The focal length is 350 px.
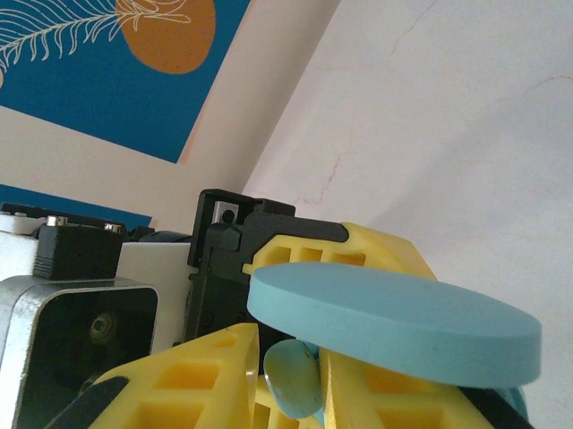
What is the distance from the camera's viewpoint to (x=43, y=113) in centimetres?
53.6

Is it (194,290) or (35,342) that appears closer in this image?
(35,342)

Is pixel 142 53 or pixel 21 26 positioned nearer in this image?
pixel 21 26

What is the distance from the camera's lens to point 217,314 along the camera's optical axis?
13.5 cm

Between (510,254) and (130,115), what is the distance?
1.941 feet

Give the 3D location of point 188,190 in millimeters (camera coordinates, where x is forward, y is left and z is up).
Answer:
(729, 199, 49)

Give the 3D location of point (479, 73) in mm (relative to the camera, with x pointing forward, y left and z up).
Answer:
(416, -233, 168)

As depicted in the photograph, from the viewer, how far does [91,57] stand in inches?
21.00

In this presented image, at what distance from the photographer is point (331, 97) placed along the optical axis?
0.59 meters

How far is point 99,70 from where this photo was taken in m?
0.55

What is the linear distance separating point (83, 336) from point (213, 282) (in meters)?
0.05

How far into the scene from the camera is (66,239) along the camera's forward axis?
10.0cm

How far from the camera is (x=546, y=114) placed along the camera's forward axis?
1.169ft

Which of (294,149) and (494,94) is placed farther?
(294,149)

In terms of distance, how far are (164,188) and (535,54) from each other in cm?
61.5

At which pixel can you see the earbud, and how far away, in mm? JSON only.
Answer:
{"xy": [295, 380], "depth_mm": 91}

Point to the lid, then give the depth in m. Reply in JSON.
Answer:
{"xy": [394, 322], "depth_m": 0.054}

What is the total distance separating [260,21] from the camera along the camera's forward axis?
63.7 centimetres

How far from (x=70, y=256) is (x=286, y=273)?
0.07 meters
